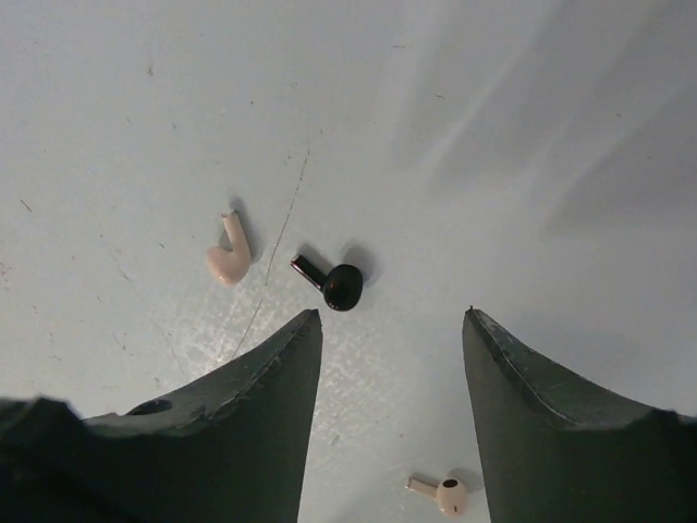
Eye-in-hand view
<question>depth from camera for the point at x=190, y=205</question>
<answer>0.201 m.</answer>
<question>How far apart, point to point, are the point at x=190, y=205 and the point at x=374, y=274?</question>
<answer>0.082 m.</answer>
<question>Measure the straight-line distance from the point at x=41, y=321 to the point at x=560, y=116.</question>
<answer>0.285 m.</answer>
